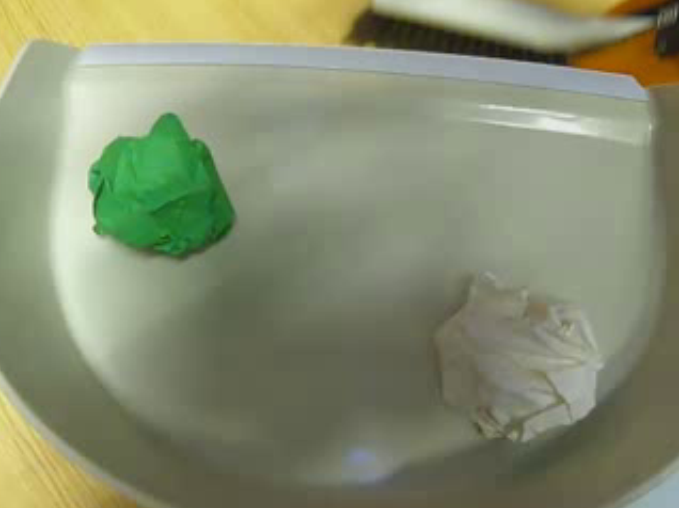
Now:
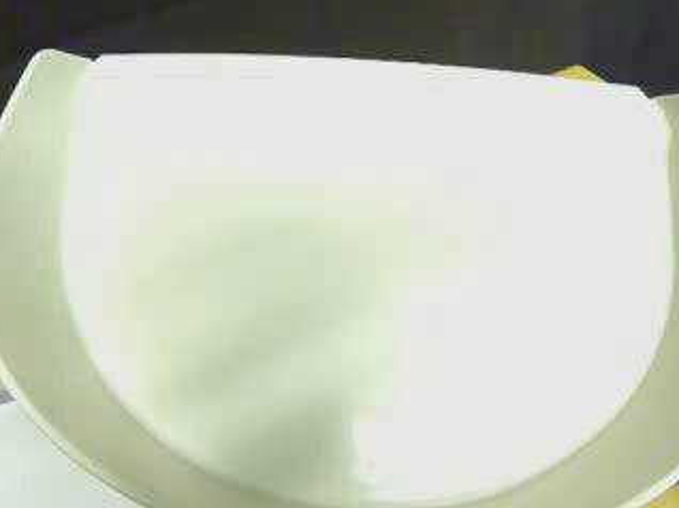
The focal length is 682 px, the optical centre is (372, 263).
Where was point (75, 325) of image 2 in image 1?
moved
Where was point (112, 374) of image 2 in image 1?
moved
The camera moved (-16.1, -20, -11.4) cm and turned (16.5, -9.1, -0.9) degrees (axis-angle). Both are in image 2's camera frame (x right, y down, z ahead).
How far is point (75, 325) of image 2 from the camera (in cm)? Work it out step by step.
Match in image 1: it moved, so can't triangulate
Depth by eye ≈ 15.4 cm
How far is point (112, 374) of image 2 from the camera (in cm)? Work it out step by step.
Match in image 1: it moved, so can't triangulate
Depth by eye ≈ 15.2 cm
